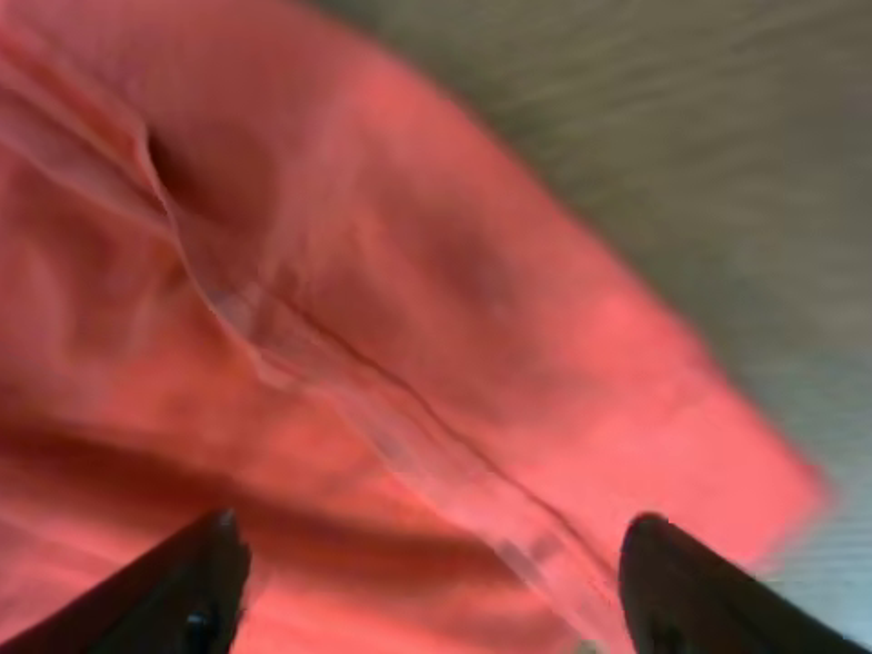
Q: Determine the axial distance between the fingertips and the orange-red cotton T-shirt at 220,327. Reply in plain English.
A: The axial distance from the jaws to the orange-red cotton T-shirt at 220,327 is 9.8 cm.
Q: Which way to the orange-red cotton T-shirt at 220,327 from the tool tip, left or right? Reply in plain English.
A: To reach the orange-red cotton T-shirt at 220,327, the hand has to go left.
